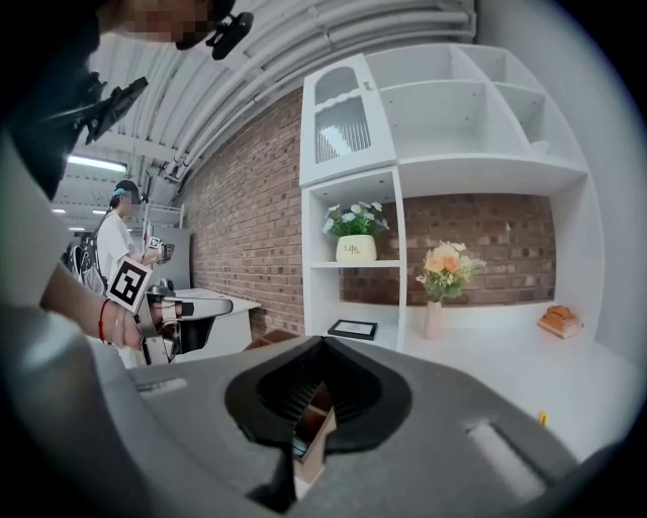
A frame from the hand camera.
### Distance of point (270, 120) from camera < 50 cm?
Nope.

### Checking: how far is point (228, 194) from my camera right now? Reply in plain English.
In this image, the depth of point (228, 194) is roughly 124.8 cm.

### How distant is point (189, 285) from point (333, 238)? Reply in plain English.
The Euclidean distance from point (333, 238) to point (189, 285) measures 207.2 cm.

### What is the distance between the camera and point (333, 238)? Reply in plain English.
Point (333, 238) is at a depth of 57.4 cm.

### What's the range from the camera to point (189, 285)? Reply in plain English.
The camera's distance to point (189, 285) comes out to 156.0 cm.

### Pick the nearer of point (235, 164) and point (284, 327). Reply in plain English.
Between point (235, 164) and point (284, 327), the one closer to the camera is point (284, 327).

